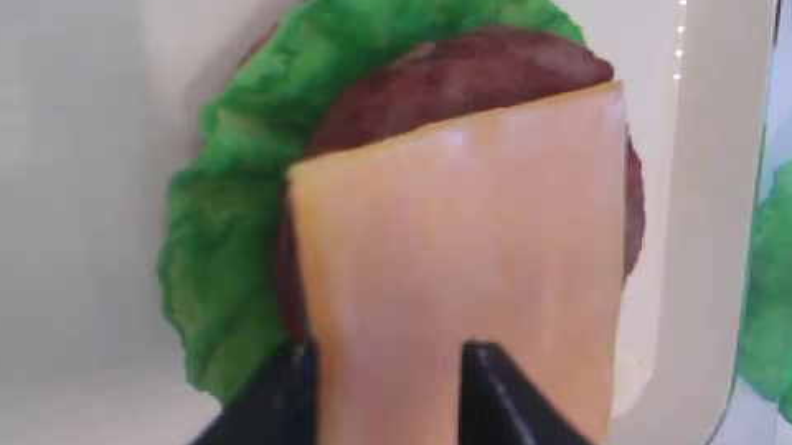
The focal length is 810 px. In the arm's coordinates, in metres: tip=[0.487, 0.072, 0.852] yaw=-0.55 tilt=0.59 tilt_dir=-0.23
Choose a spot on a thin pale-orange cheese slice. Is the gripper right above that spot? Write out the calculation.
Thin pale-orange cheese slice: pixel (476, 224)
Where the gripper would land: (369, 359)
Offset right in the image: about 0.023 m
Offset up in the image: about 0.018 m
Image right, in the arm's axes = (cos(yaw), sin(yaw)) = (cos(-0.55), sin(-0.55)) = (0.853, -0.523)
Image up, in the arm's axes = (-sin(yaw), cos(yaw)) = (0.523, 0.853)
Move = offset right * image right + offset up * image up = 0.023 * (0.853, -0.523) + 0.018 * (0.523, 0.853) = (0.029, 0.003) m
New position = tip + move = (0.487, 0.072) + (0.029, 0.003) = (0.516, 0.075) m
Distance to move = sqrt(0.029^2 + 0.003^2) = 0.029 m
Lined up (within 0.02 m)? 0.029 >= 0.02, so no
